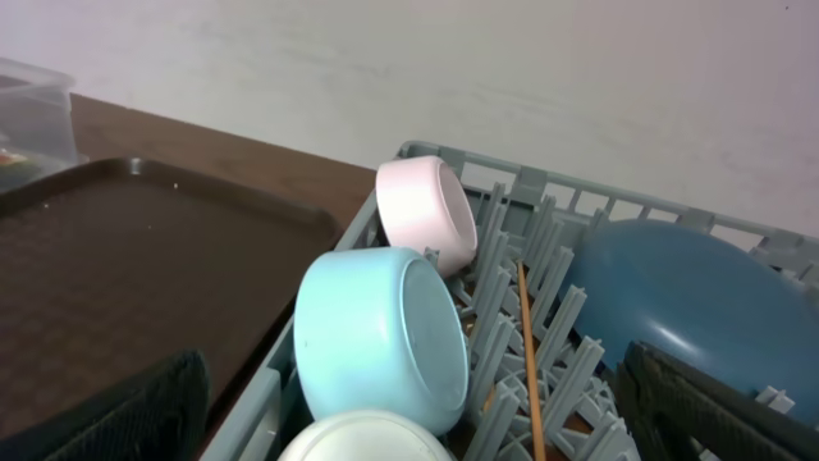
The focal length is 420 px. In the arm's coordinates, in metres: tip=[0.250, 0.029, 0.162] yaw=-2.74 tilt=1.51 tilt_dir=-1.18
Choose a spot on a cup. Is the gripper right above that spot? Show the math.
Cup: pixel (365, 439)
Going straight down, the gripper lands: below the picture
Error right in the picture ≈ -0.006 m
Error up in the picture ≈ 0.020 m
Picture right, in the arm's axes = (cos(yaw), sin(yaw)) = (cos(-2.74), sin(-2.74)) = (-0.920, -0.391)
Picture up, in the arm's axes = (-sin(yaw), cos(yaw)) = (0.391, -0.920)
Move = error right × picture right + error up × picture up = -0.006 × (-0.920, -0.391) + 0.020 × (0.391, -0.920) = (0.013, -0.016) m
Target = tip + move = (0.250, 0.029) + (0.013, -0.016) = (0.263, 0.013) m
Distance to move = √(0.013² + (-0.016)²) = 0.021 m
Lined up (within 0.02 m)? 0.021 ≥ 0.02, so no
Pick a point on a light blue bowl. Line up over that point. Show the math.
Light blue bowl: pixel (378, 333)
Going straight down, the gripper lands: below the picture
Error right in the picture ≈ -0.004 m
Error up in the picture ≈ 0.072 m
Picture right, in the arm's axes = (cos(yaw), sin(yaw)) = (cos(-2.74), sin(-2.74)) = (-0.920, -0.391)
Picture up, in the arm's axes = (-sin(yaw), cos(yaw)) = (0.391, -0.920)
Move = error right × picture right + error up × picture up = -0.004 × (-0.920, -0.391) + 0.072 × (0.391, -0.920) = (0.032, -0.065) m
Target = tip + move = (0.250, 0.029) + (0.032, -0.065) = (0.282, -0.036) m
Distance to move = √(0.032² + (-0.065)²) = 0.072 m
Lined up already (within 0.02 m)? 0.072 ≥ 0.02, so no
